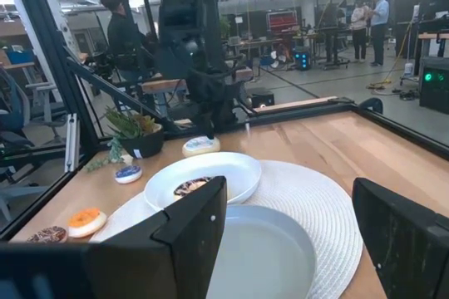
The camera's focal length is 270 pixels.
(1) Tell me whether the jaws would still fall short of the mini brown donut located at (52,235) once pushed 0.46m along their axis. Reply YES or NO.
Solution: NO
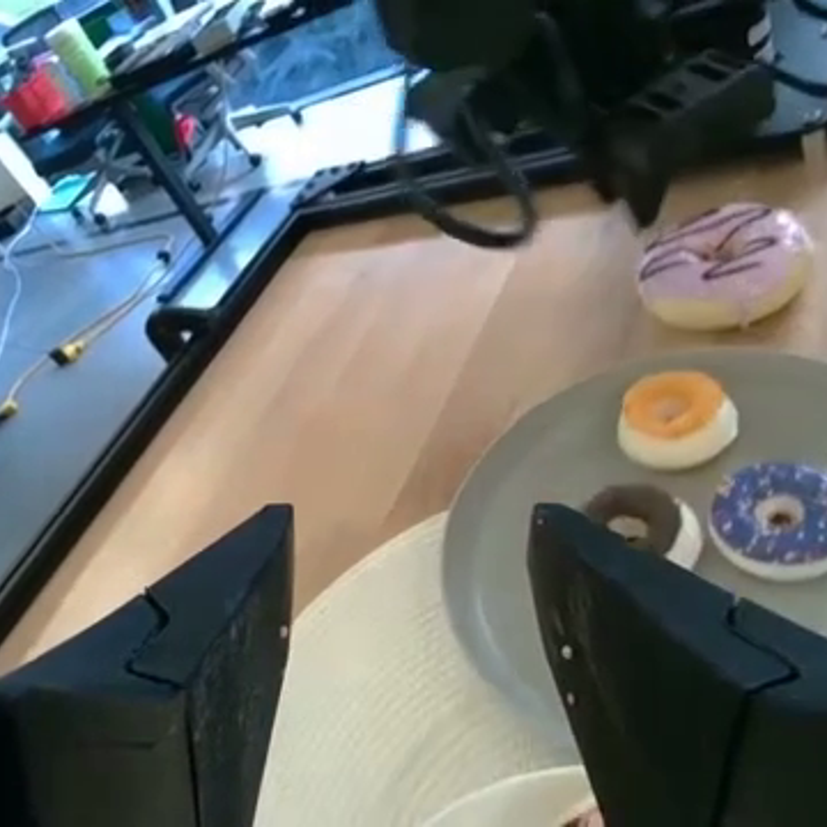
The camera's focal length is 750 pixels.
(2) Tell me whether the jaws would still fall short of the pink donut located at (727,265) once pushed 0.4m along their axis. Reply YES or NO.
Solution: NO
